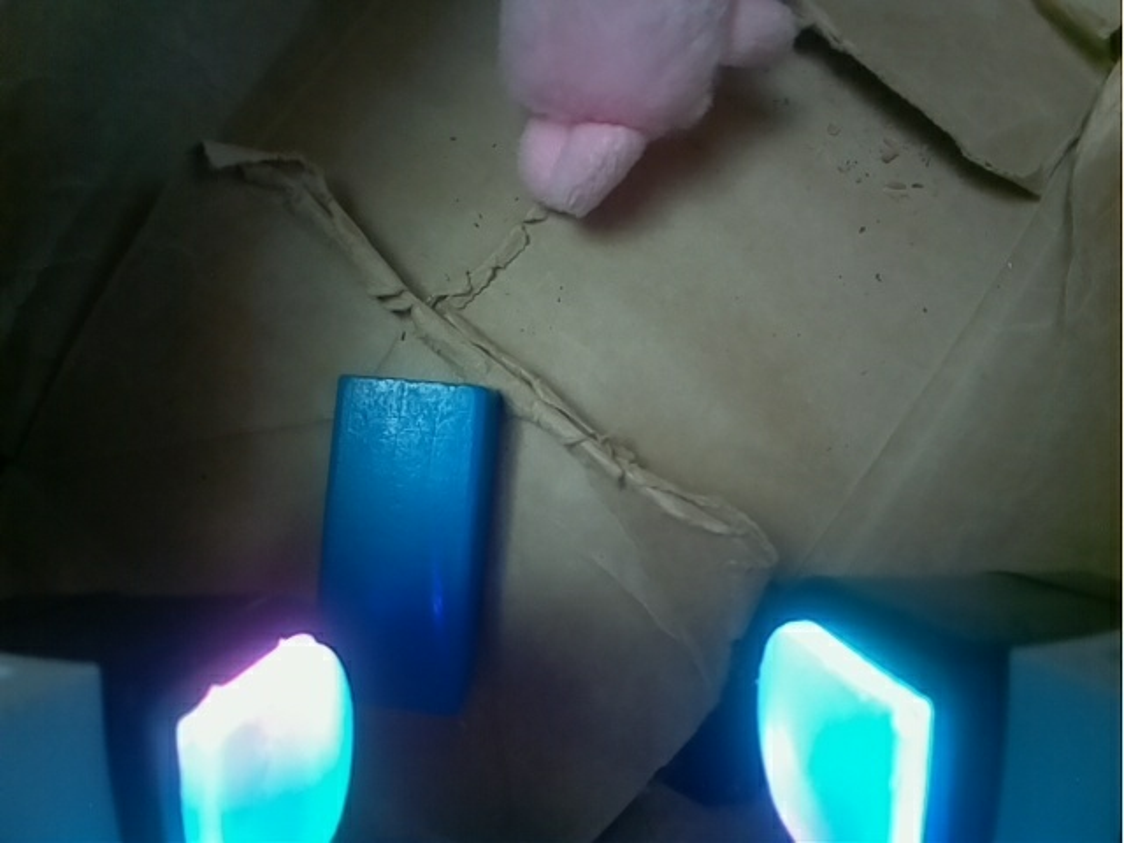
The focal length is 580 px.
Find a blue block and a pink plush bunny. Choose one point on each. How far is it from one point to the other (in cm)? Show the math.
Blue block: at (411, 482), depth ≈ 11.8 cm
Pink plush bunny: at (610, 74), depth ≈ 10.3 cm
Offset in the image plane ≈ 8.5 cm
Depth offset = 11.8 - 10.3 = 1.5 cm
Straight-line distance = sqrt(offset in the image plane^2 + depth offset^2) = sqrt(8.5^2 + 1.5^2) = 8.6 cm
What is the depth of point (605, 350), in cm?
13.2
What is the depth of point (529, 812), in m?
0.122
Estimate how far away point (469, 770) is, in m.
0.124
